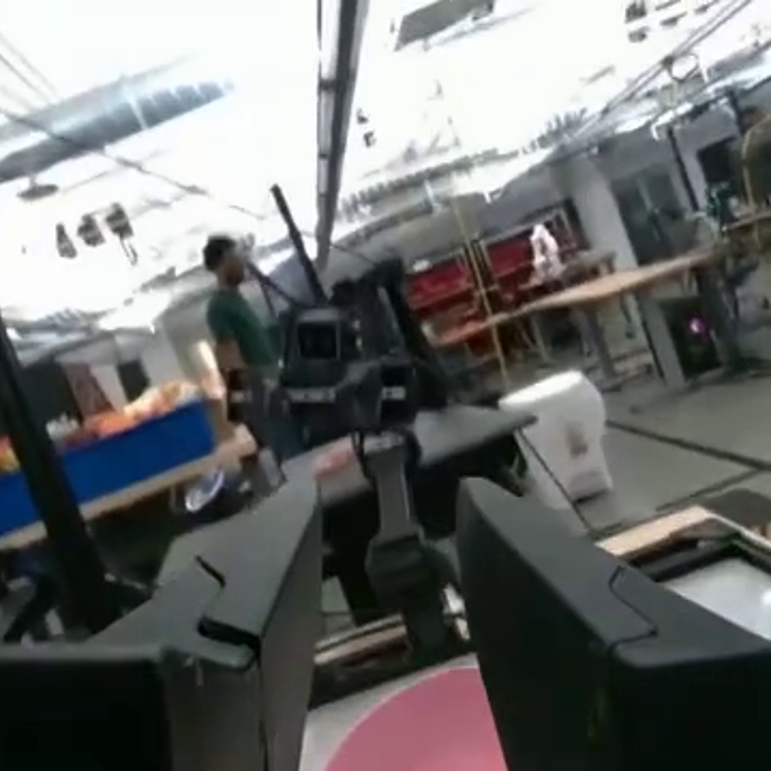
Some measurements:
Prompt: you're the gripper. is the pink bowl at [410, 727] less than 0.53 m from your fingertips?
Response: Yes

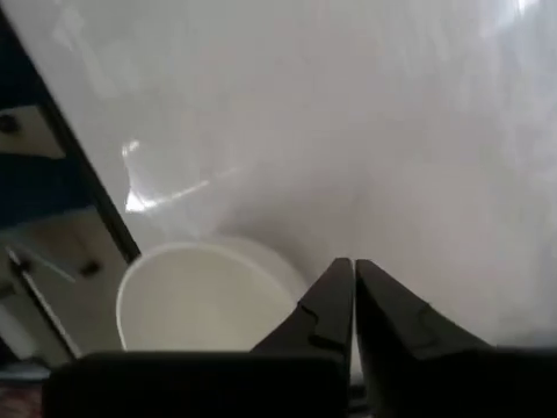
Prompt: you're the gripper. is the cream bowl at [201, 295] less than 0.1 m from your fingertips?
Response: No

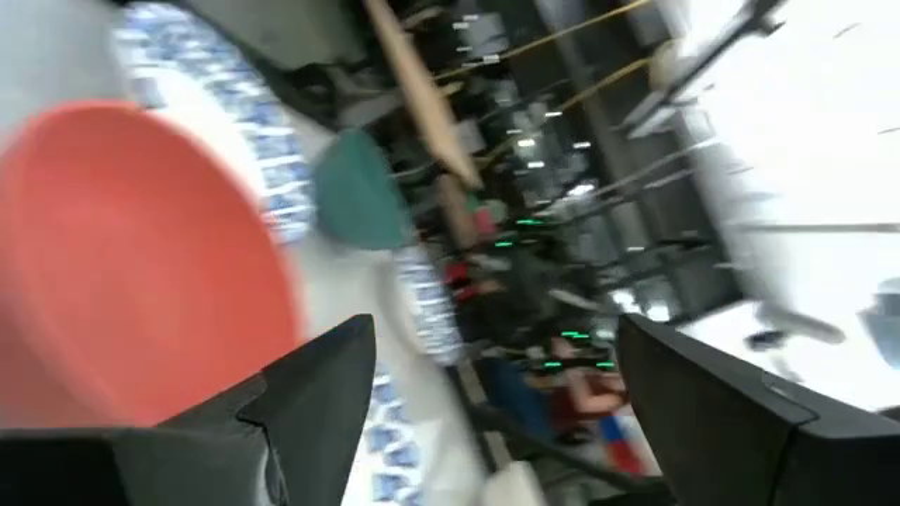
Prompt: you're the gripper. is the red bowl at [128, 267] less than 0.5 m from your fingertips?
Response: Yes

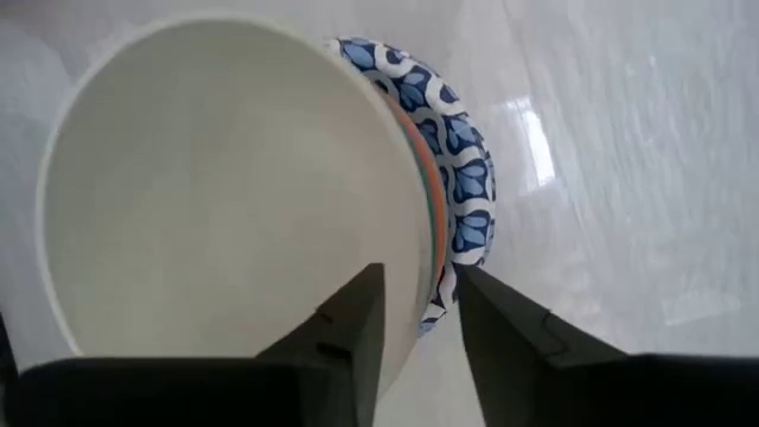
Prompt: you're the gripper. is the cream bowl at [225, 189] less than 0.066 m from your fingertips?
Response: No

